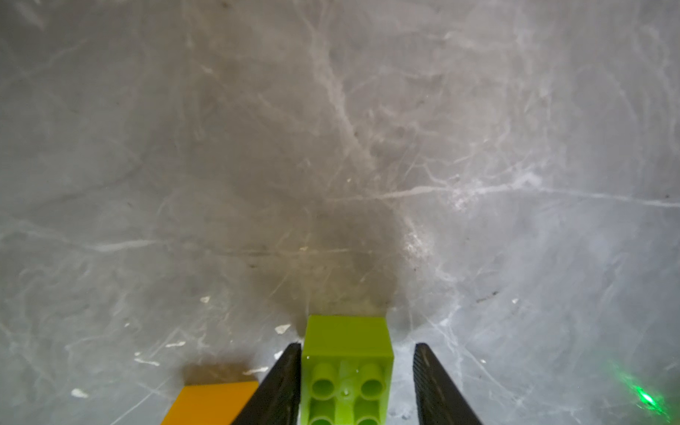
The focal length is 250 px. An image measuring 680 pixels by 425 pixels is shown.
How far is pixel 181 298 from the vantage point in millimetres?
104

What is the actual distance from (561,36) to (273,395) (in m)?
0.140

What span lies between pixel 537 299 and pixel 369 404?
84mm

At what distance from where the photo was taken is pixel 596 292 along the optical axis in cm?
10.5

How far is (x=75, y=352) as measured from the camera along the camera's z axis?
0.361ft

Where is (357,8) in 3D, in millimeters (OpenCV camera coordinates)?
(6, -60, 79)

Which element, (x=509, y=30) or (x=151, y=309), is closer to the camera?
(x=509, y=30)

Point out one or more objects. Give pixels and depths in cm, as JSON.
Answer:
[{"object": "tabletop", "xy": [337, 145], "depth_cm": 8.9}, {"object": "yellow brick", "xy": [213, 407], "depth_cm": 10.1}, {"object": "lime brick", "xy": [348, 375], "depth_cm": 8.6}]

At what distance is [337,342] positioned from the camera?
89 millimetres

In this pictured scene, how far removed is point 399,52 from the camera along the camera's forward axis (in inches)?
3.23

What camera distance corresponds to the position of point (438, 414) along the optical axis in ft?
0.208

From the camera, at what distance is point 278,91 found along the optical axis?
0.085 meters

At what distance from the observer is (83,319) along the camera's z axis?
106mm

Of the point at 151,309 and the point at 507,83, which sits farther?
the point at 151,309

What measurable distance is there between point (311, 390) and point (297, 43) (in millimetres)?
106

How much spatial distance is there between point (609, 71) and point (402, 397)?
0.150m

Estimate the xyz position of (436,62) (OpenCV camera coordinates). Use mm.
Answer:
(33, -47, 83)
